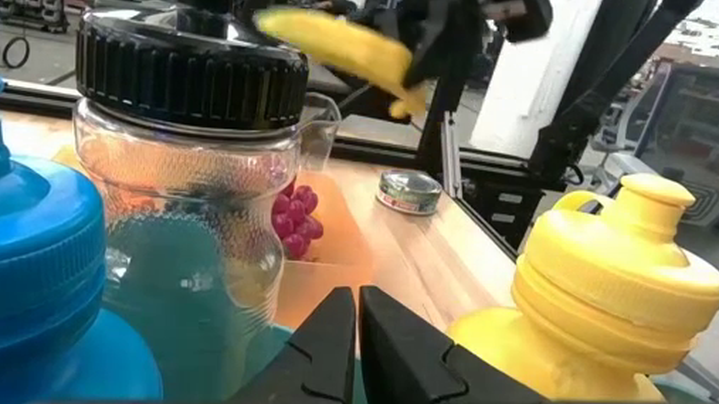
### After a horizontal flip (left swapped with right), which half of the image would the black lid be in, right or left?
Right.

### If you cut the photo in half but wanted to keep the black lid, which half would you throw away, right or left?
Right.

